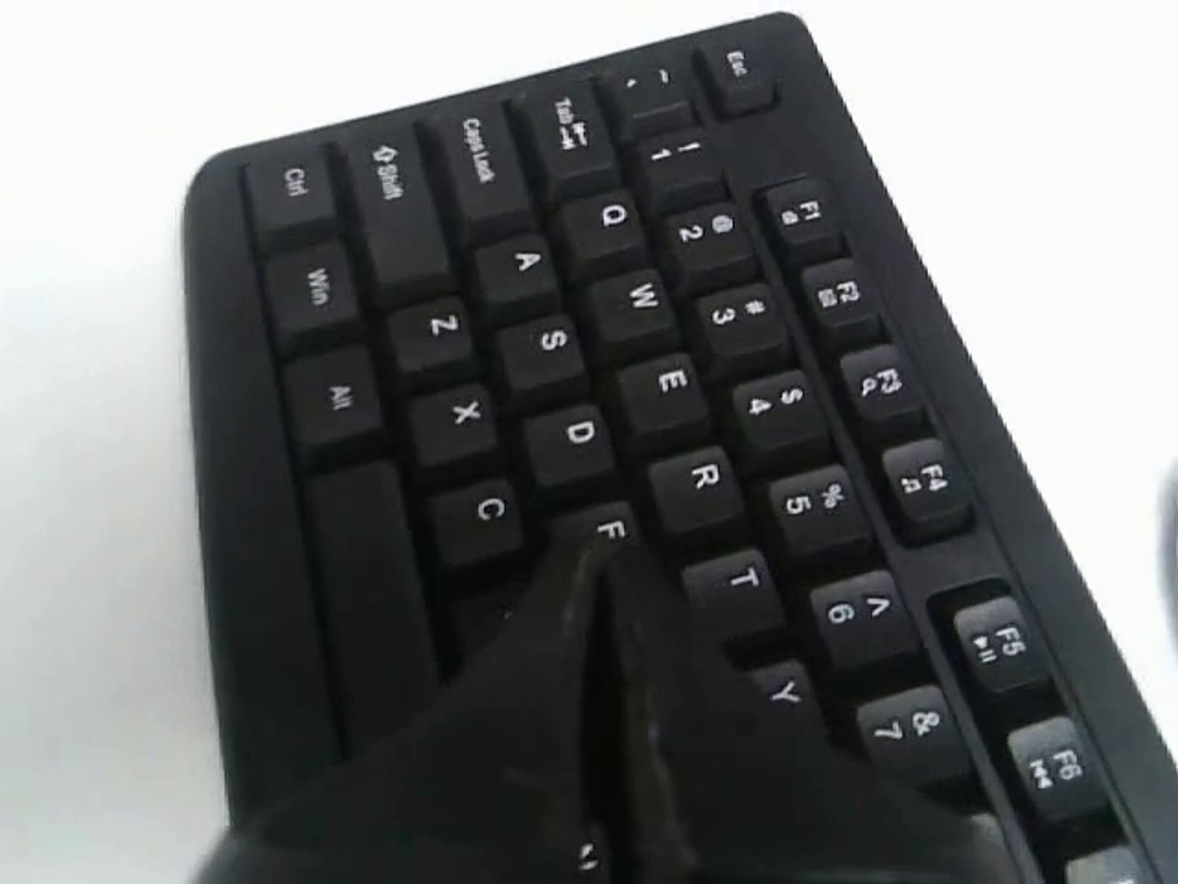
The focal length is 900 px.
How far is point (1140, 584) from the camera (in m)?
0.169
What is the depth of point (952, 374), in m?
0.163
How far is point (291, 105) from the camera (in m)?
0.207
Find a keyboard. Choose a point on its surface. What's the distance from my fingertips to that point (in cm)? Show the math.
Where the fingertips would meet: pixel (599, 660), depth ≈ 12.0 cm
Keyboard: pixel (615, 295), depth ≈ 16.8 cm
Ahead = object depth − fingertip depth = 16.8 − 12.0 = 4.8 cm
Right of the fingertips ≈ 0.4 cm
Down from the fingertips ≈ -5.4 cm
Straight-line distance = √(ahead² + right² + down²) = √(4.8² + 0.4² + (-5.4)²) = 7.2 cm
